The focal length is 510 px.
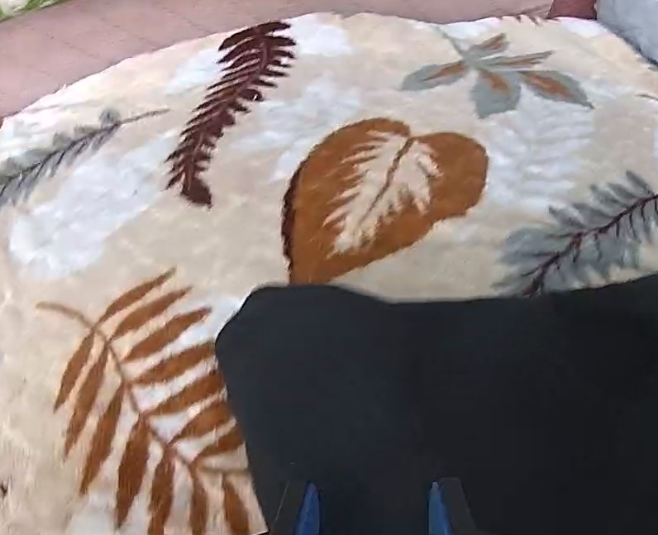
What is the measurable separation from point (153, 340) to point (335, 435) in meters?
0.117

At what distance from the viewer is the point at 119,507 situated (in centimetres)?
19.2

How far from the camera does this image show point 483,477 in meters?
0.157

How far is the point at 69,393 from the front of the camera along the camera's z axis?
0.225 m

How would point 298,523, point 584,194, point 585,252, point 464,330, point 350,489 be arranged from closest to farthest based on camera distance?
point 298,523
point 350,489
point 464,330
point 585,252
point 584,194

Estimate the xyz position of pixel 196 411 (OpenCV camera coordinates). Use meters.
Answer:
(-0.062, 0.064, 0.221)

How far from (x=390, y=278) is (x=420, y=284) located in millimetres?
16

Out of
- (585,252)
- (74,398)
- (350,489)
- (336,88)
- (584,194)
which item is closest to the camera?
(350,489)

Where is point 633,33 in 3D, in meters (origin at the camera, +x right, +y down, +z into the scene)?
(0.311, -0.268, 0.434)

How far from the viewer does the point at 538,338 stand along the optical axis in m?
0.185

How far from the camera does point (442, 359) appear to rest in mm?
183

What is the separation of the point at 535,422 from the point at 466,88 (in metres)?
0.300

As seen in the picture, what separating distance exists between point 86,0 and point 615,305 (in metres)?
0.444

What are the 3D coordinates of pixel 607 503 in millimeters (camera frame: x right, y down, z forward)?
(99, 80, 146)

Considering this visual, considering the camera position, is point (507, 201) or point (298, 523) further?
point (507, 201)

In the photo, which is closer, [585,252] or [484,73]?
[585,252]

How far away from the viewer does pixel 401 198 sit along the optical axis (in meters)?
0.301

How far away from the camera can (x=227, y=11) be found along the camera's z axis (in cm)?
41.2

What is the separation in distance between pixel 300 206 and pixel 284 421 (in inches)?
5.80

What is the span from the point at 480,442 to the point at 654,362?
8.3 cm

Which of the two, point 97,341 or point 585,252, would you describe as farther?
point 585,252

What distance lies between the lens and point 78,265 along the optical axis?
27.2cm

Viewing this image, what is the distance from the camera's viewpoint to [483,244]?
11.05 inches
